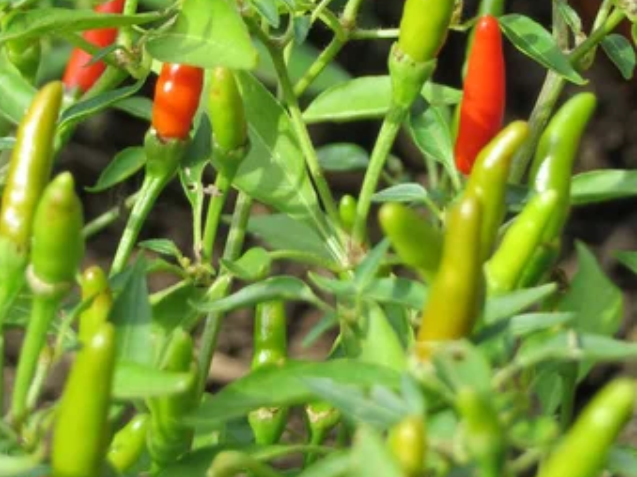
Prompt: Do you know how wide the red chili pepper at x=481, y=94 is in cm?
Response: 0.7cm.

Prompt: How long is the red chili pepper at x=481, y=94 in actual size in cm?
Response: 2.8cm.

